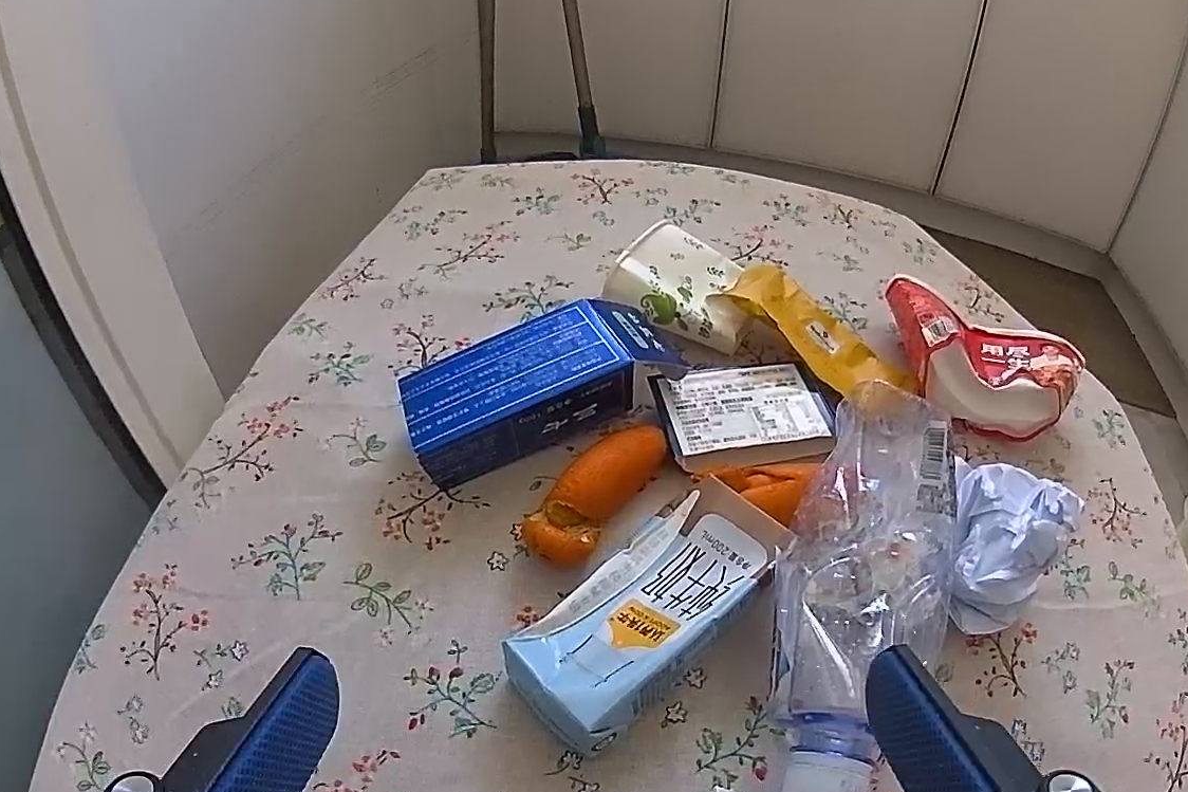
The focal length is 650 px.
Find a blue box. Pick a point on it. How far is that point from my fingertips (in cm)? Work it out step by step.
Where the fingertips would meet: at (603, 646), depth ≈ 13.1 cm
Blue box: at (550, 378), depth ≈ 30.2 cm
Forward = object depth - fingertip depth = 30.2 - 13.1 = 17.1 cm
Right of the fingertips ≈ -2.5 cm
Down from the fingertips ≈ -8.0 cm
Total distance = sqrt(forward^2 + right^2 + down^2) = sqrt(17.1^2 + (-2.5)^2 + (-8.0)^2) = 19.0 cm
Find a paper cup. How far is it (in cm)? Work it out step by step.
Location: (667, 273)
Edges: (624, 252), (748, 320)
Size in the image = sqrt((748 - 624)^2 + (320 - 252)^2) = 141 px
Actual size ≈ 8.4 cm
Distance = focal length * actual size / size in the image = 650 * 8.4 / 141 = 38.7 cm
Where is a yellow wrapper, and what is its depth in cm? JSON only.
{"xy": [825, 345], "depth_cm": 37.7}
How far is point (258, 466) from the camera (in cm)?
32.2
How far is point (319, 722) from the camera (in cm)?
9.8
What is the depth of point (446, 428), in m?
0.289
